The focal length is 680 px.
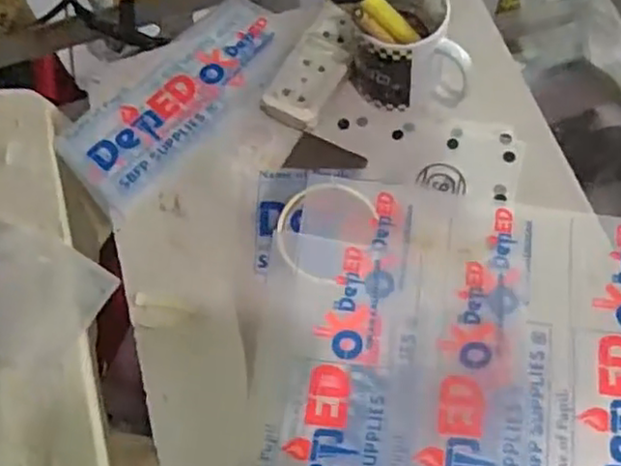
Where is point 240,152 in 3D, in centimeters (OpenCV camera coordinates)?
(-6.4, -7.5, 63.6)

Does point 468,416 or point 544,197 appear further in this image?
point 544,197

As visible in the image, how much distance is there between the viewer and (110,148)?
652mm

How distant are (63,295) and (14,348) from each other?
5.7 cm

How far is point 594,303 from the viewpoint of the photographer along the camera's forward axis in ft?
1.802

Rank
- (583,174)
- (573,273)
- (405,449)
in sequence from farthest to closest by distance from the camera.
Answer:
1. (583,174)
2. (573,273)
3. (405,449)

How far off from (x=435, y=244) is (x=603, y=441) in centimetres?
19.7

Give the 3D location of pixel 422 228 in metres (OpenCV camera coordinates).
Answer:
(0.095, -0.004, 0.577)

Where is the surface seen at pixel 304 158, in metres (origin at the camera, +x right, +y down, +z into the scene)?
(-0.005, -0.068, 0.623)

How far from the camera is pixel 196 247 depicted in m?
0.601

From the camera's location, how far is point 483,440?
1.623ft

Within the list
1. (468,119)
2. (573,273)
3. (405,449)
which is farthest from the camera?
(468,119)

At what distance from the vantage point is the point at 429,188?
0.600 m

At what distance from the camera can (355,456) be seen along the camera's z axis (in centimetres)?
51.2

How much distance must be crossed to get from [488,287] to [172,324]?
0.866 feet

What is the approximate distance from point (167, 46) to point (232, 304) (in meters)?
0.285

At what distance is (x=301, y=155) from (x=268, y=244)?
0.094 m

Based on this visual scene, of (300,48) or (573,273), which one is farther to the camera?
(300,48)

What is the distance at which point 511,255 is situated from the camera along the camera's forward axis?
567 millimetres

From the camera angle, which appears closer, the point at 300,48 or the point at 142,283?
the point at 142,283

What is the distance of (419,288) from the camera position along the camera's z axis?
0.563m

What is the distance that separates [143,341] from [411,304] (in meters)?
0.224

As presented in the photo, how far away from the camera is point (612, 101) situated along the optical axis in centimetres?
109.8
